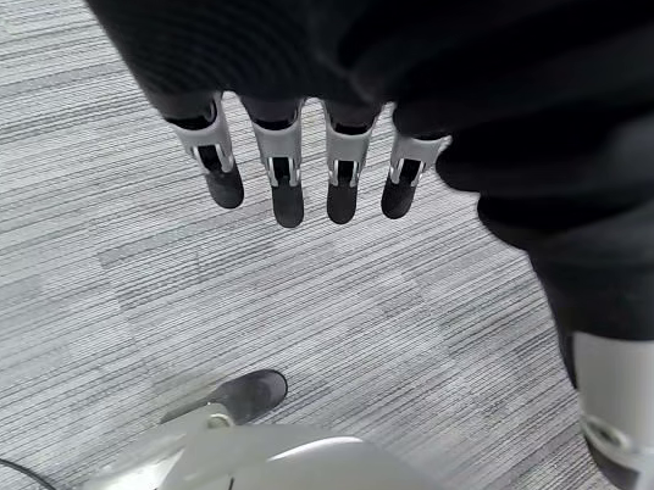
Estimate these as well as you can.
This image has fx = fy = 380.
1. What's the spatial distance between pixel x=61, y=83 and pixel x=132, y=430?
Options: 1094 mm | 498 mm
498 mm
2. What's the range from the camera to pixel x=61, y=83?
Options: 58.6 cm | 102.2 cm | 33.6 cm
58.6 cm
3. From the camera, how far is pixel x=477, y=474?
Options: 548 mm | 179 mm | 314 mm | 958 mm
548 mm
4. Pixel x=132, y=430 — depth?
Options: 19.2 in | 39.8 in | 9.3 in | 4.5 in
19.2 in
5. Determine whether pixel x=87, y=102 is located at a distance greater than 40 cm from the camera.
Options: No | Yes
Yes
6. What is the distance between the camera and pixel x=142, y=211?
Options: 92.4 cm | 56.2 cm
56.2 cm
